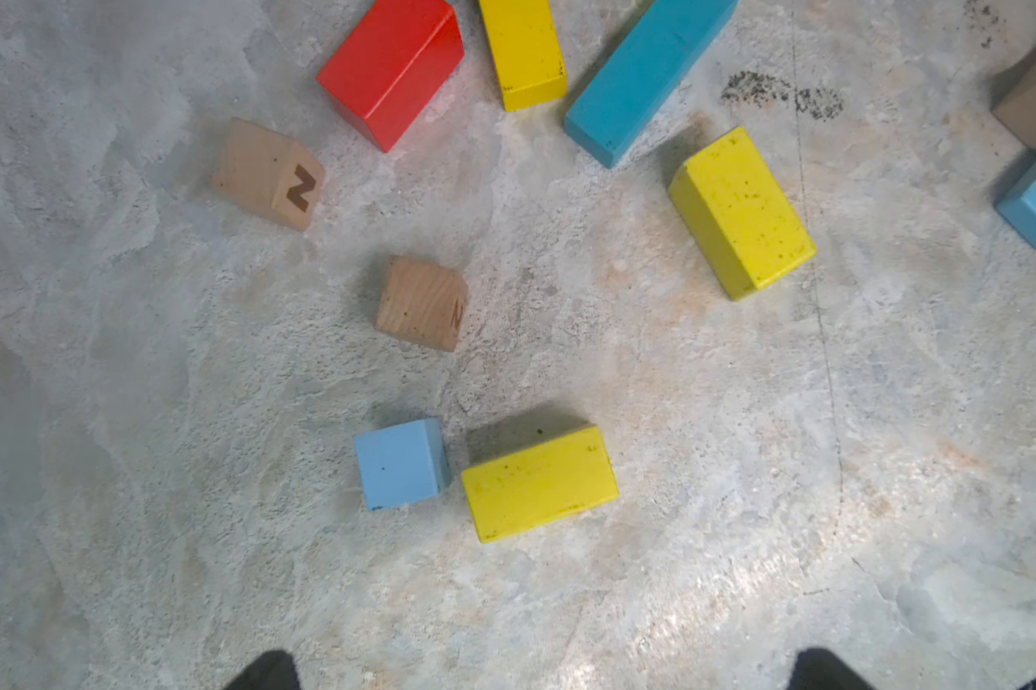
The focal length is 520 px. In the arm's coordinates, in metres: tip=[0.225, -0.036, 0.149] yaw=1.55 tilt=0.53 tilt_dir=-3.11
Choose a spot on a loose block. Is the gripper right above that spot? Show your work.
Loose block: pixel (538, 482)
Spot straight below the gripper: (552, 524)
Error right in the picture ~ -0.005 m
Error up in the picture ~ 0.016 m
Picture right, in the arm's axes = (cos(yaw), sin(yaw)) = (cos(1.55), sin(1.55)) = (0.021, 1.000)
Picture up, in the arm's axes = (-sin(yaw), cos(yaw)) = (-1.000, 0.021)
Move = error right * picture right + error up * picture up = -0.005 * (0.021, 1.000) + 0.016 * (-1.000, 0.021) = (-0.016, -0.005) m
Target = tip + move = (0.225, -0.036) + (-0.016, -0.005) = (0.209, -0.041) m
Length of the move = sqrt((-0.016)**2 + (-0.005)**2) = 0.017 m
Lined up (within 0.02 m)? 0.017 < 0.02, so yes
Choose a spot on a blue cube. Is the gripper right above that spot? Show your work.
Blue cube: pixel (403, 463)
Spot straight below the gripper: (552, 524)
Error right in the picture ~ -0.058 m
Error up in the picture ~ 0.023 m
Picture right, in the arm's axes = (cos(yaw), sin(yaw)) = (cos(1.55), sin(1.55)) = (0.021, 1.000)
Picture up, in the arm's axes = (-sin(yaw), cos(yaw)) = (-1.000, 0.021)
Move = error right * picture right + error up * picture up = -0.058 * (0.021, 1.000) + 0.023 * (-1.000, 0.021) = (-0.024, -0.058) m
Target = tip + move = (0.225, -0.036) + (-0.024, -0.058) = (0.201, -0.094) m
Length of the move = sqrt((-0.024)**2 + (-0.058)**2) = 0.063 m
Lined up (within 0.02 m)? 0.063 >= 0.02, so no
